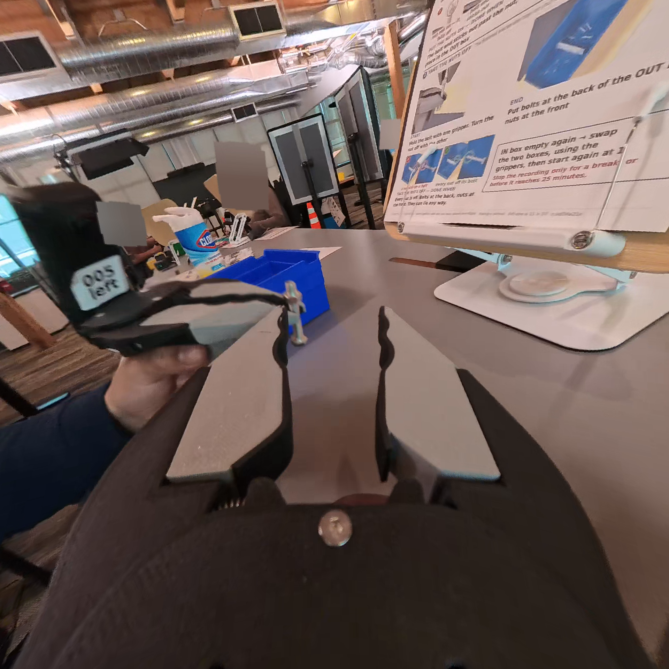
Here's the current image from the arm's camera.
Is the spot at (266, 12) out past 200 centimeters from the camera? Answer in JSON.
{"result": true}

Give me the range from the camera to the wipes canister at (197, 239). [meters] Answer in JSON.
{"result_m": 0.739}

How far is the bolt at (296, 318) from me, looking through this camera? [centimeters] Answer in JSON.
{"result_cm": 17.4}

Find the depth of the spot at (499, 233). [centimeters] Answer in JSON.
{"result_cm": 23.6}

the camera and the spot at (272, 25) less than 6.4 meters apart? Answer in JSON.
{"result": true}

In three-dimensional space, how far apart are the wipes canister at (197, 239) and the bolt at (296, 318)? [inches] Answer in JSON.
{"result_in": 27.6}

